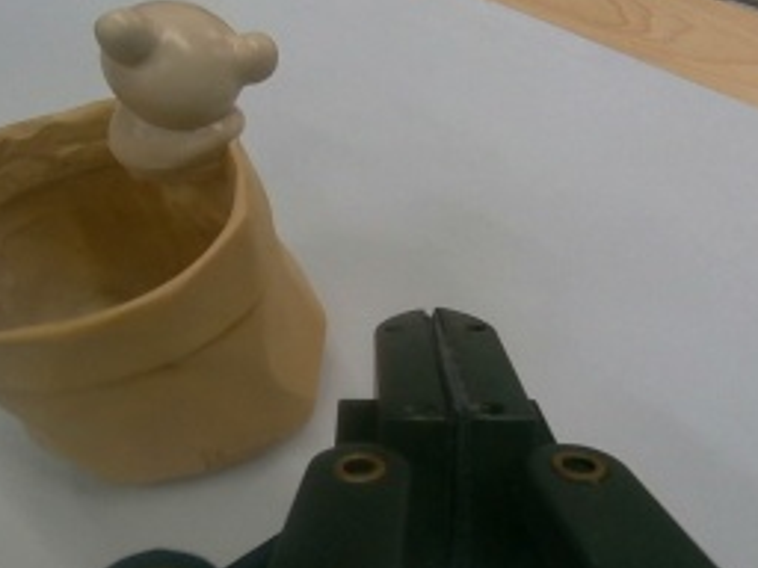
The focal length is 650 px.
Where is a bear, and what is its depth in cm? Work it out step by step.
Position in the image: (176, 75)
Edges: (111, 91), (272, 72)
Size in the image = sqrt((272 - 111)**2 + (91 - 72)**2) = 162 px
Physical size ~ 3.2 cm
Distance from the camera = focal length * physical size / size in the image = 650 * 3.2 / 162 = 12.8 cm
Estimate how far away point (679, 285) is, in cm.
20.6
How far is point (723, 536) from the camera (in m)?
0.16
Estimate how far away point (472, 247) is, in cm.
21.9
